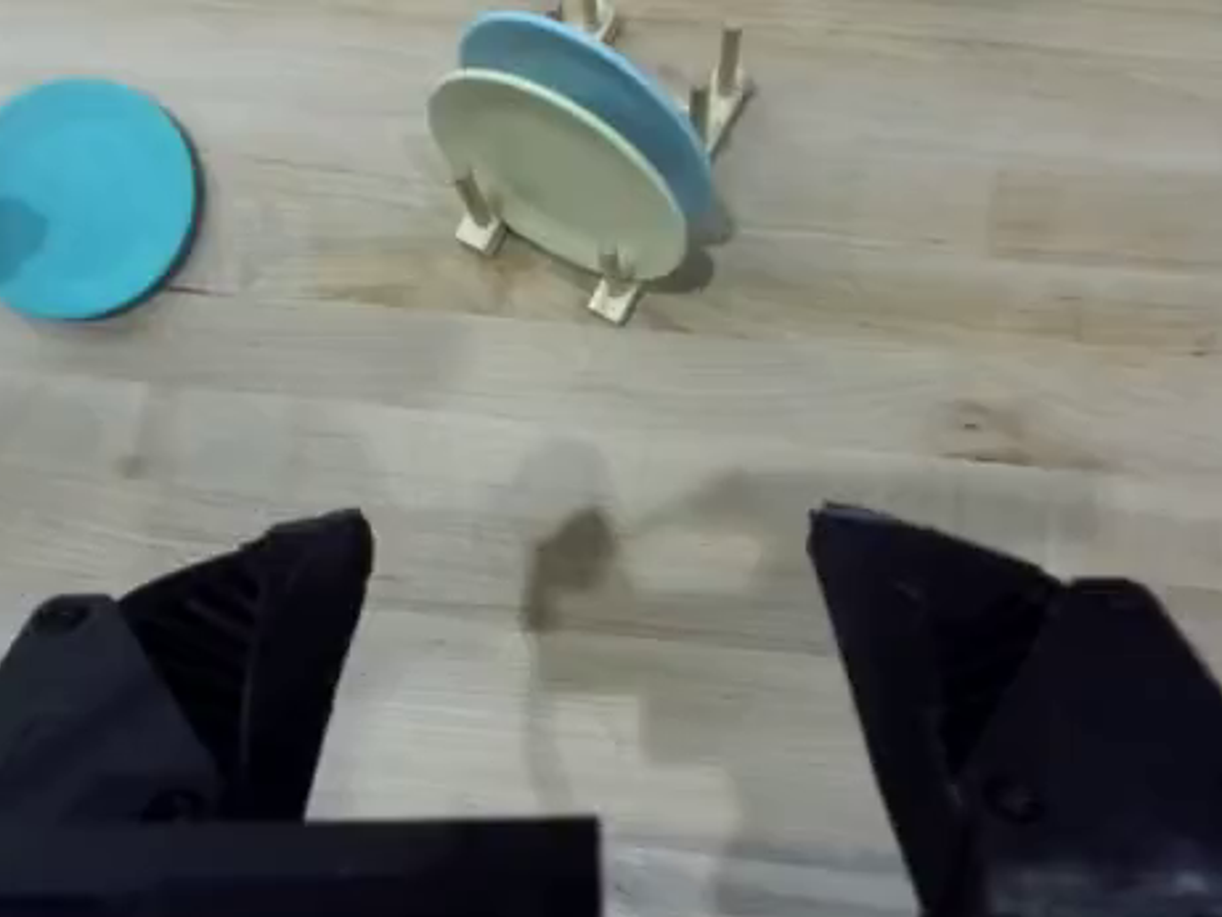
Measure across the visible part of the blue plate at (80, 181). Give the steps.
Actual size ≈ 11.4 cm
Edge pixels: (76, 80), (76, 319)
Size in the image = 319 - 80 = 239 px
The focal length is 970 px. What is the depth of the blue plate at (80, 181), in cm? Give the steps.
Depth = focal length × actual size / size in the image = 970 × 11.4 / 239 = 46.3 cm
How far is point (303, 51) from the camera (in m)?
0.458
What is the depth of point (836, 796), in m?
0.415
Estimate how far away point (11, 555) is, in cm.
44.3
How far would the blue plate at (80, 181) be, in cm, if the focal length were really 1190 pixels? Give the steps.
Depth = focal length × actual size / size in the image = 1190 × 11.4 / 239 = 56.8 cm
